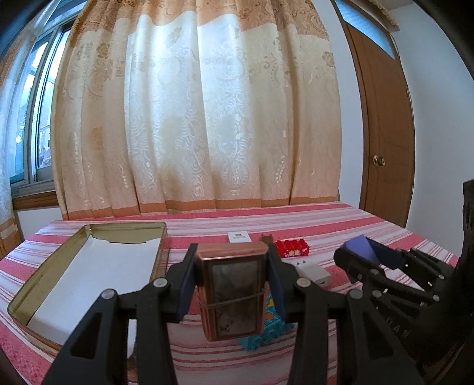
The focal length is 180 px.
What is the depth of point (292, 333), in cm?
15.3
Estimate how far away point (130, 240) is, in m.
0.333
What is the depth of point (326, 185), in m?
0.649
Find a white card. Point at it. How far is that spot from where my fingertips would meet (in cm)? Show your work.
Where the fingertips would meet: at (231, 249), depth ~ 13.1 cm
White card: at (236, 237), depth ~ 34.3 cm
Forward = object depth - fingertip depth = 34.3 - 13.1 = 21.2 cm
Right of the fingertips ~ 0.9 cm
Down from the fingertips ~ 3.2 cm
Straight-line distance = sqrt(forward**2 + right**2 + down**2) = sqrt(21.2**2 + 0.9**2 + 3.2**2) = 21.5 cm
